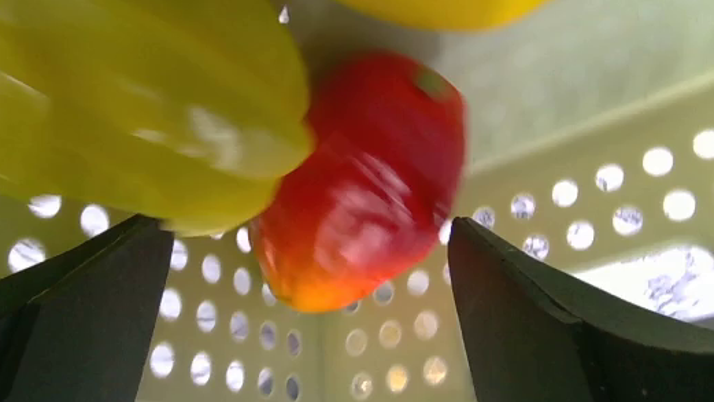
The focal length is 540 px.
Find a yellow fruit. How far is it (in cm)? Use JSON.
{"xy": [80, 55], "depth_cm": 8.4}
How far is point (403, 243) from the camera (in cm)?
13.6
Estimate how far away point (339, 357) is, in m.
0.202
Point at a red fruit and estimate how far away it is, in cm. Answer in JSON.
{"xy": [359, 213], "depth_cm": 12.9}
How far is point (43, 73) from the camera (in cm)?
8.4
